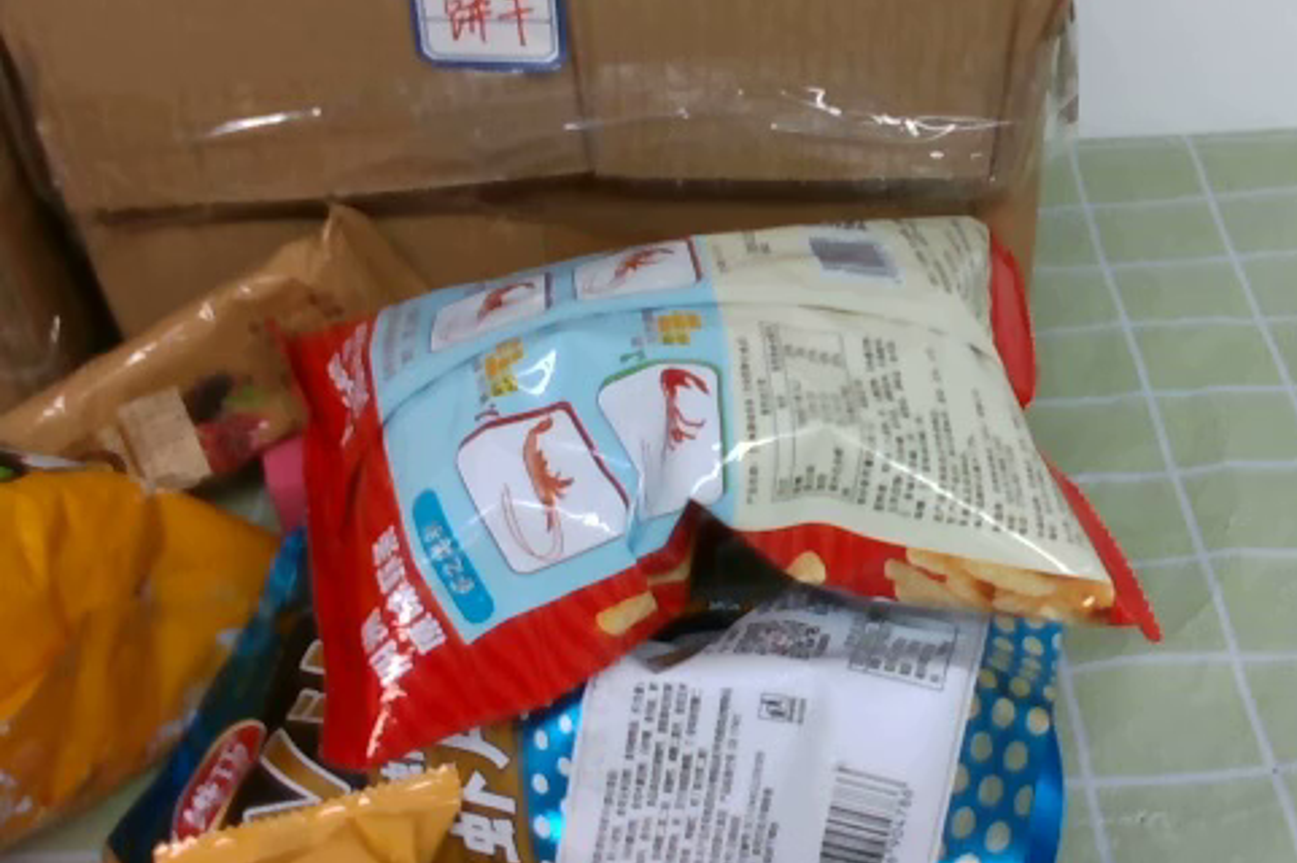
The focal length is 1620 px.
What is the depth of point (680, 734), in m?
0.379
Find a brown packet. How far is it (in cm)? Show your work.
Pixel: (195, 397)
Edge pixels: (179, 311), (265, 448)
Size in pixels = sqrt((265 - 179)**2 + (448 - 311)**2) = 162 px
Real size ~ 4.8 cm
Depth = focal length * real size / size in pixels = 1620 * 4.8 / 162 = 48.0 cm
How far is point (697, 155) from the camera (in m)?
0.456
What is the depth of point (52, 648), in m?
0.366
